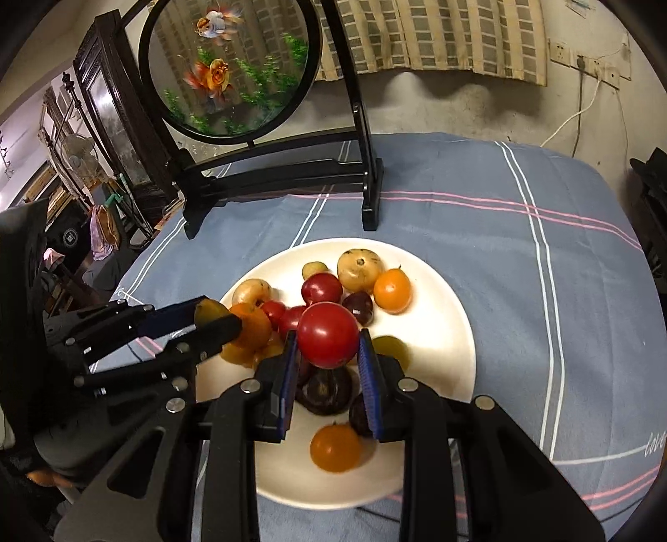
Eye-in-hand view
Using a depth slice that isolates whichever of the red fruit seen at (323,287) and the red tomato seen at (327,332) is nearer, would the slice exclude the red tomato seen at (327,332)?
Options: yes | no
no
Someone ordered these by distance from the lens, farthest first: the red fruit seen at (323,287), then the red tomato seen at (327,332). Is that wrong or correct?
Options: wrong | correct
correct
